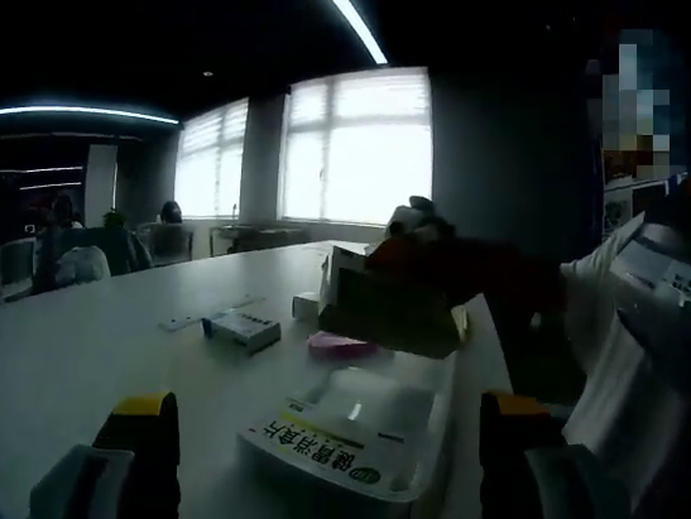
distance from camera to pixel (380, 459) (centimeters): 14.2
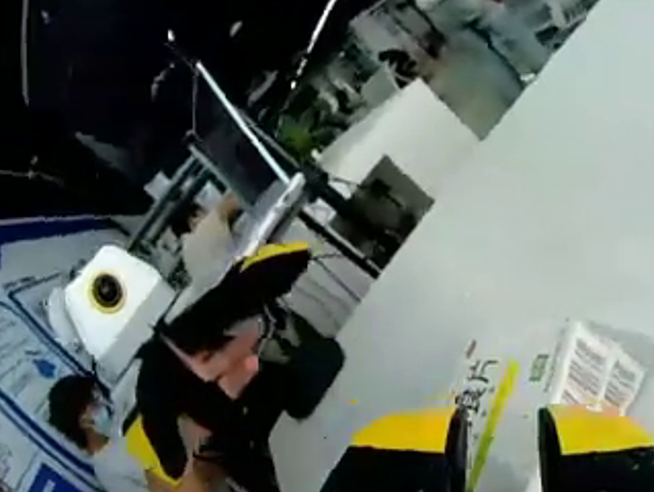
distance from camera to pixel (382, 314) (centimeters): 49.2
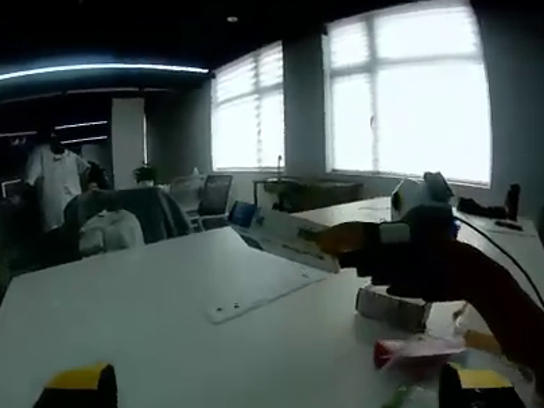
distance from camera to pixel (329, 113) (centimeters): 311.0
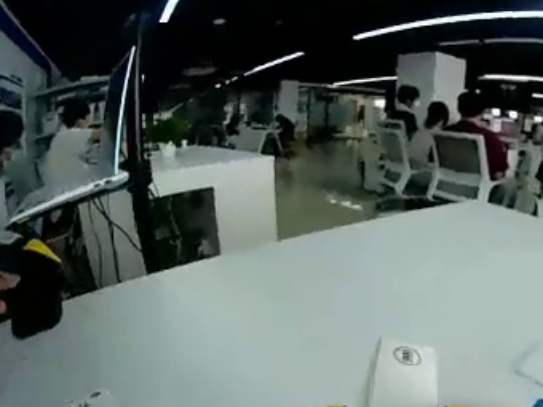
distance from camera to pixel (424, 286) (centimeters): 40.9
